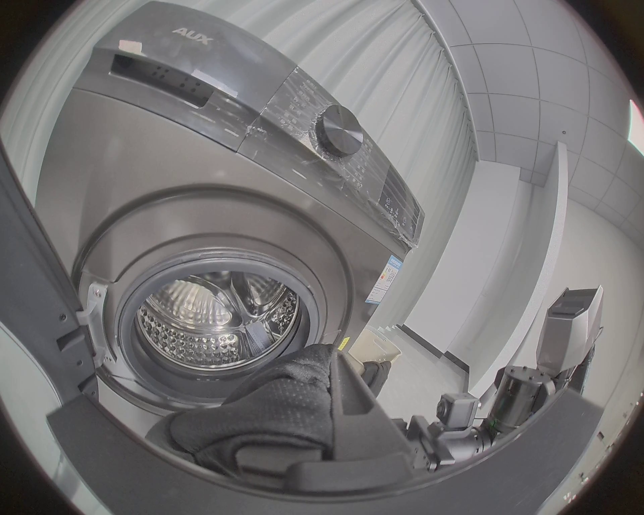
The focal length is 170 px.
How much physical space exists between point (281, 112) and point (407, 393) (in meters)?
1.53

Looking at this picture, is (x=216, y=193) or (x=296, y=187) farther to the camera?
(x=296, y=187)

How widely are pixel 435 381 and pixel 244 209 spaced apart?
198.8 cm

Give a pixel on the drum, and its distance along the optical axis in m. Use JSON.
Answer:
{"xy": [207, 315], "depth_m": 0.468}

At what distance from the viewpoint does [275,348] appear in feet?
1.22

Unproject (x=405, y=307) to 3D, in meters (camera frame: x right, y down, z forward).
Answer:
(1.042, 0.629, 2.010)

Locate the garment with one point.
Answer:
(268,413)

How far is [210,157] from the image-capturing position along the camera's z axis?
0.13 meters

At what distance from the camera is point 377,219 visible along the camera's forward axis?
0.27 meters

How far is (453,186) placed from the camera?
5.294 feet

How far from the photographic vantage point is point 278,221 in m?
0.20

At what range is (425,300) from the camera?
210.5 centimetres

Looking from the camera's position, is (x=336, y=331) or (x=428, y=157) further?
(x=428, y=157)

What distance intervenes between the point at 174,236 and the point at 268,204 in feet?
0.34

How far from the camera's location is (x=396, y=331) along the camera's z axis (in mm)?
2088

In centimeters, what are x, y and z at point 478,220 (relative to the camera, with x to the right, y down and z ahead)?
(215.4, -50.1, 185.0)

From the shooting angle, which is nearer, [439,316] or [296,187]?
[296,187]

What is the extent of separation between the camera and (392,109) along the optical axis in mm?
812

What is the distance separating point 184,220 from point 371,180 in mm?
234
